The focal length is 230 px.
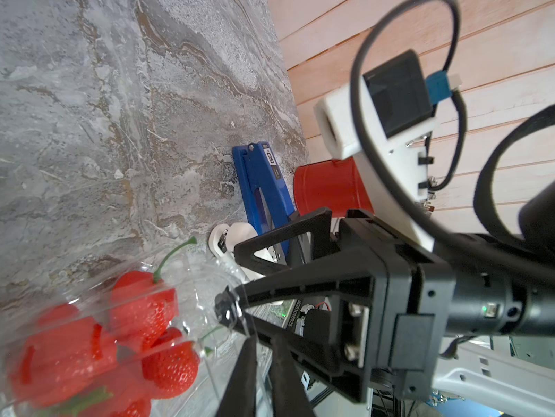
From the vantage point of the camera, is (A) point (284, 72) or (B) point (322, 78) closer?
(A) point (284, 72)

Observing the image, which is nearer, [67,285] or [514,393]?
[67,285]

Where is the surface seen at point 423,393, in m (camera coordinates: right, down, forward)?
(0.069, 0.083, 0.113)

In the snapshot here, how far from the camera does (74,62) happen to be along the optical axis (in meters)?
0.138

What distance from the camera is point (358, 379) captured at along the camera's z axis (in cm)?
11.6

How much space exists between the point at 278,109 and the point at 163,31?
19.1 cm

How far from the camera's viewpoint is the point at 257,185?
0.853 feet

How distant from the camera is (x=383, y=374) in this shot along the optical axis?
0.116m

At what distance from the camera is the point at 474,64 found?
380 mm

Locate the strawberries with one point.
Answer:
[64, 357]

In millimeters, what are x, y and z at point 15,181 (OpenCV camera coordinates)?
(-133, -13, 111)

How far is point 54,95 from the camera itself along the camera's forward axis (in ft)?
0.420

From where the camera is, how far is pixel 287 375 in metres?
0.071

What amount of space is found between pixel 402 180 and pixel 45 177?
0.188 meters

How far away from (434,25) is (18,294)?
0.544m

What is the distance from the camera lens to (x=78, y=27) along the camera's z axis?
142mm

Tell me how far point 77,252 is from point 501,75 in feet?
1.828

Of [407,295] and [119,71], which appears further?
[119,71]
